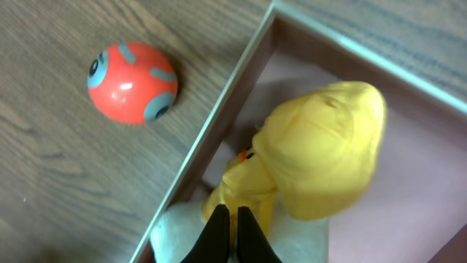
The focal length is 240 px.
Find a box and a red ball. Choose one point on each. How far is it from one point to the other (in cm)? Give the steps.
Box: at (396, 227), depth ≈ 18.3 cm
Red ball: at (132, 77), depth ≈ 14.5 cm
Offset in the image plane ≈ 21.8 cm
Depth offset = 18.3 − 14.5 = 3.8 cm
Total distance = √(offset in the image plane² + depth offset²) = √(21.8² + 3.8²) = 22.1 cm
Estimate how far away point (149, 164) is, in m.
0.22
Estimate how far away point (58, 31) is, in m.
0.21
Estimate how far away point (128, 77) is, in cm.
14.5
